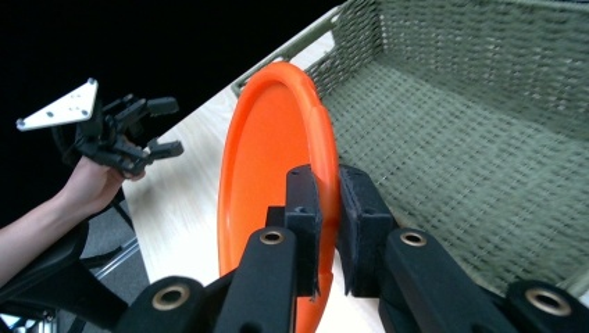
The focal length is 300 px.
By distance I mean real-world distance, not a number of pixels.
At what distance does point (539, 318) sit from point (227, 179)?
220mm

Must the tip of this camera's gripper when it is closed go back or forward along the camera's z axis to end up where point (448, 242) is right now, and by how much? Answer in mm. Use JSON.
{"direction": "forward", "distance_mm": 185}

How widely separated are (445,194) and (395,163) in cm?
7.1

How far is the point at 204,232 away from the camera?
1.400ft

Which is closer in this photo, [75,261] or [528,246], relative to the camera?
[528,246]

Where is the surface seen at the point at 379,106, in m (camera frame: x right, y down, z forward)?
(0.125, -0.088, 0.439)

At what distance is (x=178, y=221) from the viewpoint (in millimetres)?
459

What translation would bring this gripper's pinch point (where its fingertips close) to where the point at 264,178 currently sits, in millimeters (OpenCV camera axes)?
(-29, 2, 99)

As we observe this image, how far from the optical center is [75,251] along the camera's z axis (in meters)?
0.455

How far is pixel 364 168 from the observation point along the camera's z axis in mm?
385

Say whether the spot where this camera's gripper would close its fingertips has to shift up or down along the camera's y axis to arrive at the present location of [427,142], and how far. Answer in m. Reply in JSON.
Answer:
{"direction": "up", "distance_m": 0.036}

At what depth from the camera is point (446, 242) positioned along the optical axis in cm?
29.7

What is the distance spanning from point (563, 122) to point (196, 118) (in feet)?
1.880

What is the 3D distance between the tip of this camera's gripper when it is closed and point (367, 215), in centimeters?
4.0

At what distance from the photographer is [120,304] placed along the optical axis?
0.582m

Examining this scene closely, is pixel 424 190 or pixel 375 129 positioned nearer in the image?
pixel 424 190

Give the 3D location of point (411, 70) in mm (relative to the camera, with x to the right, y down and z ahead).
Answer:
(179, -147, 457)

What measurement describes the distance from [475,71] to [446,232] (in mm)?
221

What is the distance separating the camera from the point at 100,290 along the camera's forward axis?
544mm

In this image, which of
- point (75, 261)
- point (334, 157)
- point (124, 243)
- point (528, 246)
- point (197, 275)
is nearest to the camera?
point (334, 157)

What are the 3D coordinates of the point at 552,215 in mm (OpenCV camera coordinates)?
(239, 46, 278)

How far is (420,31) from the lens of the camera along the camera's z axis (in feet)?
1.366

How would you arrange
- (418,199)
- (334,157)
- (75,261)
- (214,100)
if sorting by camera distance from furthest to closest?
(214,100), (75,261), (418,199), (334,157)

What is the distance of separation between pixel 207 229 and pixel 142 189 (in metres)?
0.195

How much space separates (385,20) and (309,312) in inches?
18.25

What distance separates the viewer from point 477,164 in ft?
1.092

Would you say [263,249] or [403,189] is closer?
[263,249]
